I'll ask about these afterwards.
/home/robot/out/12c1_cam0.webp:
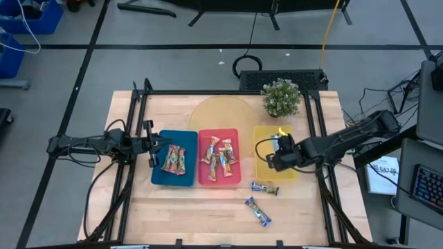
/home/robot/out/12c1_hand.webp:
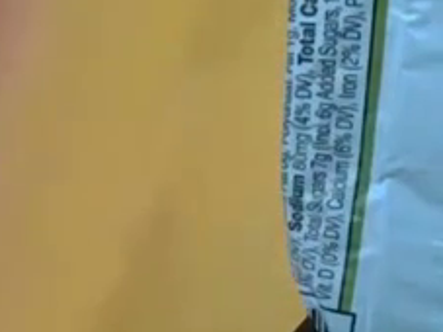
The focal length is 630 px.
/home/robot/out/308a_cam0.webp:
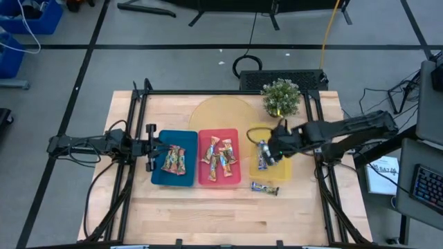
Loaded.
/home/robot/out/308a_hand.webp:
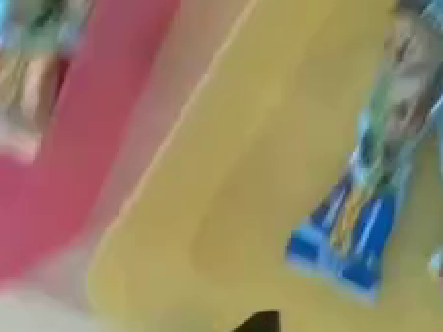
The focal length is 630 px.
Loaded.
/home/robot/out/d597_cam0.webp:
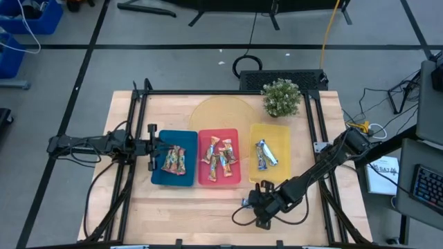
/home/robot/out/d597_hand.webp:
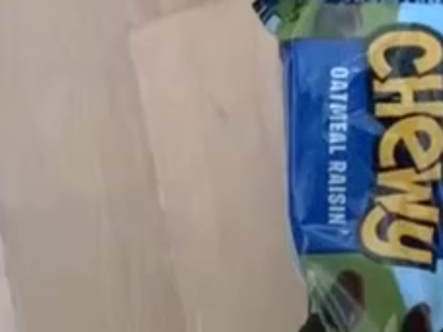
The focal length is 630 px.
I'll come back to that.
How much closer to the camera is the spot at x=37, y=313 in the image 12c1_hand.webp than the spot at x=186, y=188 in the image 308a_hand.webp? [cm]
7.0
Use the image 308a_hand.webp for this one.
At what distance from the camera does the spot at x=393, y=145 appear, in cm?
23.2
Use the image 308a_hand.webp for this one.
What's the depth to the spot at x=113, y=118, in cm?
29.5
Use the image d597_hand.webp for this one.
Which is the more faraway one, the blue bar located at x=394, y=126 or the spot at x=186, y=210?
spot at x=186, y=210
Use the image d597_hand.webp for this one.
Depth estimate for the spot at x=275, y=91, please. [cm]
14.1
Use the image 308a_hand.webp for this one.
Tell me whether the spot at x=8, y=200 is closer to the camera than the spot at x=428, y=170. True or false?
False.
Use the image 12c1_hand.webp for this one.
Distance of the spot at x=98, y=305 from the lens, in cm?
20.7
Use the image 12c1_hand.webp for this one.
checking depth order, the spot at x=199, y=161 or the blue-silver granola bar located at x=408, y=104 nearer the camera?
blue-silver granola bar located at x=408, y=104
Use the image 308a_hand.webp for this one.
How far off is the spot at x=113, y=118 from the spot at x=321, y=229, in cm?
10.7
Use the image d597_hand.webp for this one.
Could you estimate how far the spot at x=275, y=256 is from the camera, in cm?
13.8
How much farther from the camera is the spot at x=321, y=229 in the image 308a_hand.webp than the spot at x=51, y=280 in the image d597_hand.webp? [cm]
9.5
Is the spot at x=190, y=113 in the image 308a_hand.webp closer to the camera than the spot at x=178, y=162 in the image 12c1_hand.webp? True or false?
False.
